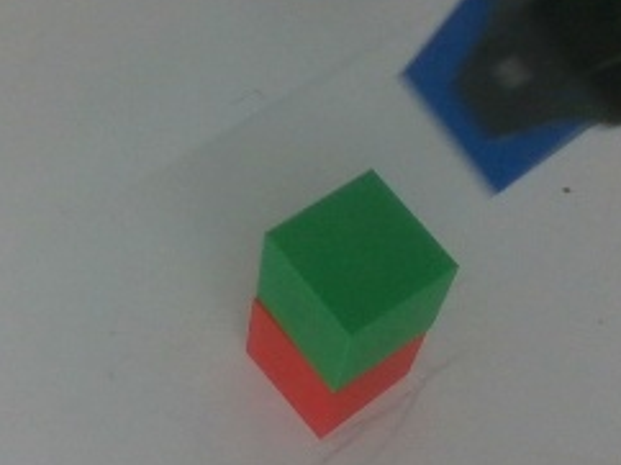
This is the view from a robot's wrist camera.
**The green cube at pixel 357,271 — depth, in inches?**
About 15.4 in.

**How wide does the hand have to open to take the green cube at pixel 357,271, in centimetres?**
I'd put it at 6.1 cm.

